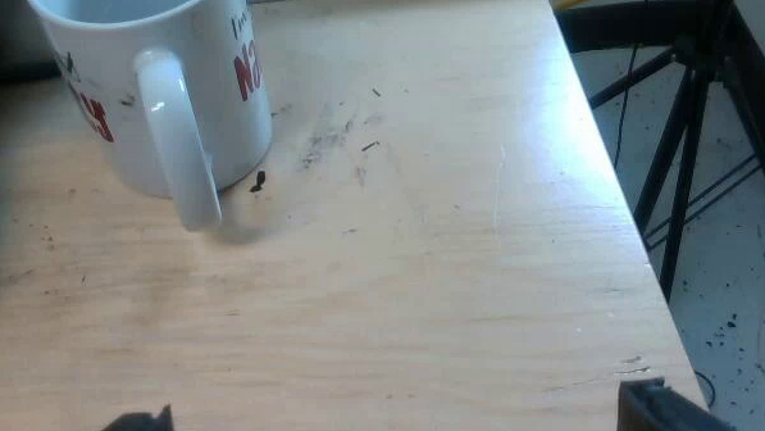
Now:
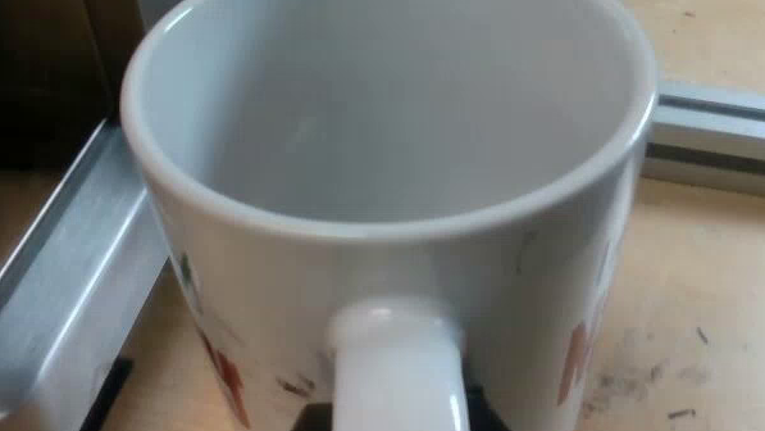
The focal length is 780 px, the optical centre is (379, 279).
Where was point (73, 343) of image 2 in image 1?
out of view
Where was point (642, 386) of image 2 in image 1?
[341, 137]
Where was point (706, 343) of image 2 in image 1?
[380, 96]
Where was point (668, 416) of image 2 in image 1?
[361, 150]
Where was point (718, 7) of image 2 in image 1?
out of view
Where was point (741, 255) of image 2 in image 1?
[394, 32]
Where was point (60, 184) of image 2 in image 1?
out of view
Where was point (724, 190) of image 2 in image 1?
out of view
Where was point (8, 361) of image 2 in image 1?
out of view
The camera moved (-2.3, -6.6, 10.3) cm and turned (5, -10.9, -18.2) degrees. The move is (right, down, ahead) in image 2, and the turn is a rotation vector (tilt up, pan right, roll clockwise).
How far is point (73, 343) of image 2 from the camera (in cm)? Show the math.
In image 1: out of view, so can't triangulate
Depth ≈ 23.6 cm
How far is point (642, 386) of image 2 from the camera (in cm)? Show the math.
In image 1: (341, 137)
Lens distortion: small
With the camera's turn undone = (341, 137) rotated by (-5, 10.9, 18.2) degrees = (523, 223)
Disparity in y = 223 − 386 = -163 px
Pixels from centre = 223 − 279 = -56 px
Depth = (focal length × move down − pixels from centre × move ahead) ÷ disparity = (780 × (-6.6) − (-56) × 10.3) ÷ (-163) = (-5148 − (-576.8)) ÷ (-163) = -4571.2 ÷ (-163) = 28.0 cm
